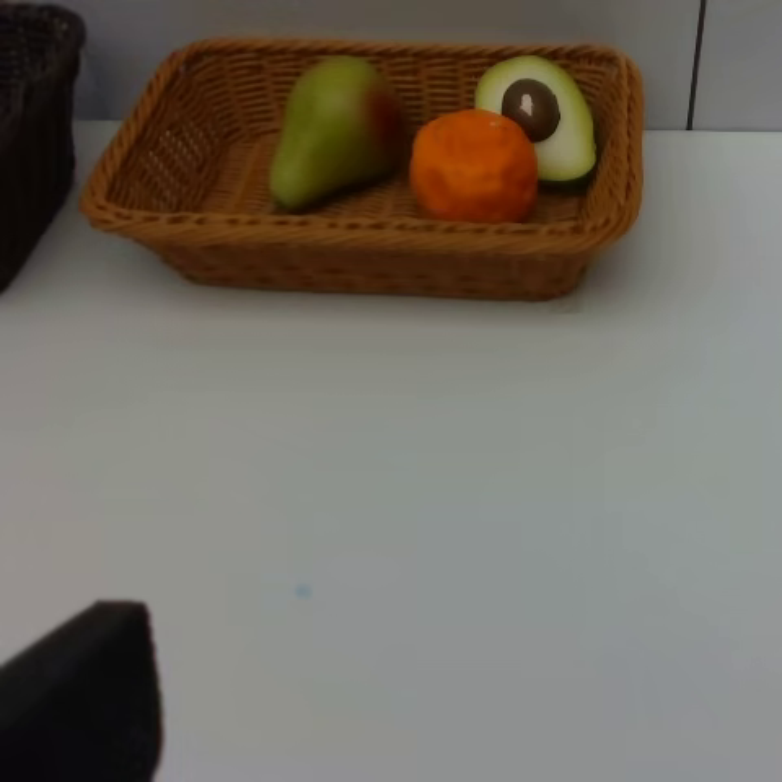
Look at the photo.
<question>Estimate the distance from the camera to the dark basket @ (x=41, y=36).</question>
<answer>598 mm</answer>
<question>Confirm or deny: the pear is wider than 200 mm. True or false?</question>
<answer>False</answer>
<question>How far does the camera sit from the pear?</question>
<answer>570 mm</answer>
